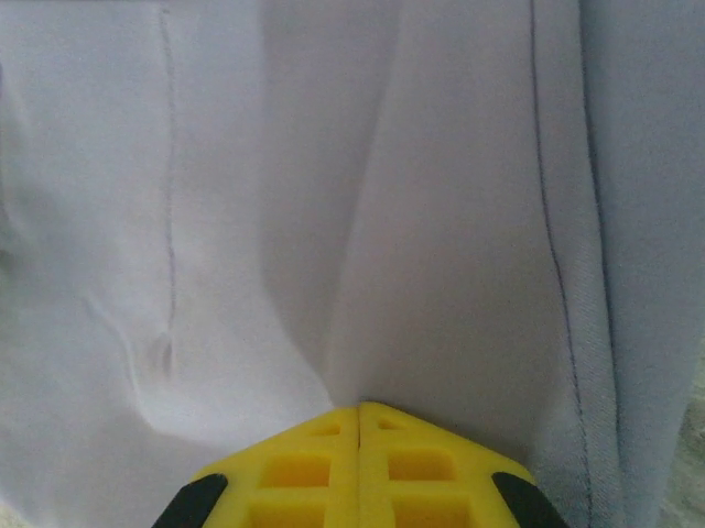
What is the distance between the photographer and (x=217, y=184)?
0.103 m

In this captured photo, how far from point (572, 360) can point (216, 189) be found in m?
0.085

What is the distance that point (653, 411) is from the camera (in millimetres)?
78

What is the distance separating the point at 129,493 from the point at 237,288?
0.083 m

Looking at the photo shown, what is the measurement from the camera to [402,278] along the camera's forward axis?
8.7 cm

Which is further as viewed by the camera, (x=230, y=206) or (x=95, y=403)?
(x=95, y=403)

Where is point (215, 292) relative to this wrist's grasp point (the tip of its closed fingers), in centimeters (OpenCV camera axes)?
(-3.6, -2.9, 1.4)

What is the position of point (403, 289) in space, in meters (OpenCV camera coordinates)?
(0.010, 0.005, 0.088)

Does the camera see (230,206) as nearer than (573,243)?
No

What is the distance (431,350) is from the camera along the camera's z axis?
8.8 cm

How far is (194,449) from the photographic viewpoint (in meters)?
0.121

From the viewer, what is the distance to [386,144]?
84 millimetres

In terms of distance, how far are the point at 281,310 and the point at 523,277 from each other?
0.175 ft

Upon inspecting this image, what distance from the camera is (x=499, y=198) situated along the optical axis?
0.080m

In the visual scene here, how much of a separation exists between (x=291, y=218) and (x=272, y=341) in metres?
0.030

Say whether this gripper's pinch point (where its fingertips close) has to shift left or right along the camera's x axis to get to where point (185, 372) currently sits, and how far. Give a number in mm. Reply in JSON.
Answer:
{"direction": "left", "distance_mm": 46}

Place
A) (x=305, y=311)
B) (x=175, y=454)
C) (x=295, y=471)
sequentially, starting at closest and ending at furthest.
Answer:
1. (x=295, y=471)
2. (x=305, y=311)
3. (x=175, y=454)

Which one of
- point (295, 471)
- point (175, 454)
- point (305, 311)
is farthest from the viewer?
point (175, 454)

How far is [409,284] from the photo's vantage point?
8.7 centimetres

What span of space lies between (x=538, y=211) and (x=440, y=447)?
0.148 feet

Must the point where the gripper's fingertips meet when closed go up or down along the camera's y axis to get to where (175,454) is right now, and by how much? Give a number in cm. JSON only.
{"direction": "down", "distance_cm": 2.0}

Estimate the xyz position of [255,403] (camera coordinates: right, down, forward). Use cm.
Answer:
(-2.5, 3.5, 10.8)

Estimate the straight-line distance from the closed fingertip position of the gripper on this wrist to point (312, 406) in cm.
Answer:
1.4

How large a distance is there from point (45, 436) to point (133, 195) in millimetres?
93

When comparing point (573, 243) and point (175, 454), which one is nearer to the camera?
point (573, 243)

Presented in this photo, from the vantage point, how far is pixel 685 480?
0.078 meters

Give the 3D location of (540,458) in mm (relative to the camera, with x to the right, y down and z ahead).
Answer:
(36, 38, 83)
